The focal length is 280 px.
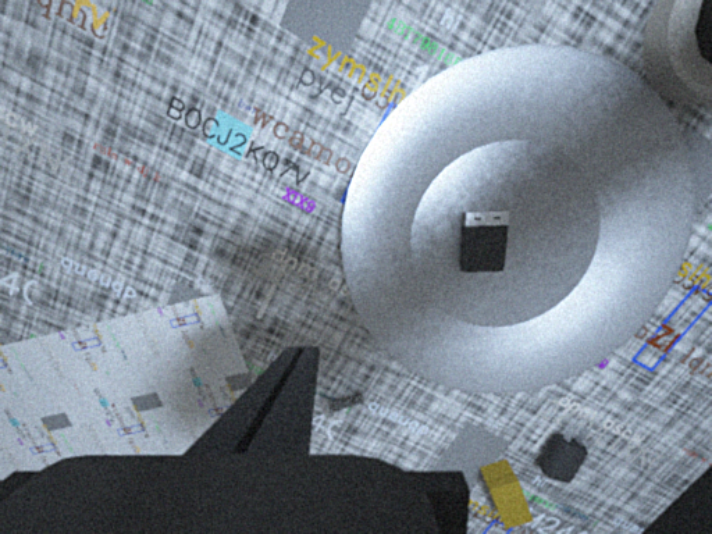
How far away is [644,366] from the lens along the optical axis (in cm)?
26.3

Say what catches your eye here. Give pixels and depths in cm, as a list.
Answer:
- block (506, 494): 26.9 cm
- plate (565, 202): 22.5 cm
- bolt (341, 403): 26.3 cm
- plug (484, 241): 22.2 cm

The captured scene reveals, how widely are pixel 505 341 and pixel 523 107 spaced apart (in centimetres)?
18.6

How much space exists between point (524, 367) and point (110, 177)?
0.380 metres

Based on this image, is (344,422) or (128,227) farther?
(344,422)

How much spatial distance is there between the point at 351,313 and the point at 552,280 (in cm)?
17.4

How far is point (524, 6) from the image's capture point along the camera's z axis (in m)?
0.199

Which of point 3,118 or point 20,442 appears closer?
point 3,118

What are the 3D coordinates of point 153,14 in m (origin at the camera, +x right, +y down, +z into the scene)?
(-0.143, -0.179, 0.202)

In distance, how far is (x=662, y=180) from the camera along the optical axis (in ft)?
0.690

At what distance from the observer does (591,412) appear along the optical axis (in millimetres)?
275

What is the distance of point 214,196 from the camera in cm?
23.1

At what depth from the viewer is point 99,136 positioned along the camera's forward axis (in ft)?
0.725

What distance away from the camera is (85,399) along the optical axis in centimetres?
27.7

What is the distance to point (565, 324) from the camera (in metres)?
0.244

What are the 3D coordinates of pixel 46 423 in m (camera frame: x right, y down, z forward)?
(-0.308, 0.156, 0.283)

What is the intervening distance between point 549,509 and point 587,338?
0.682 ft

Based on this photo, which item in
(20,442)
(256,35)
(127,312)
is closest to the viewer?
(256,35)
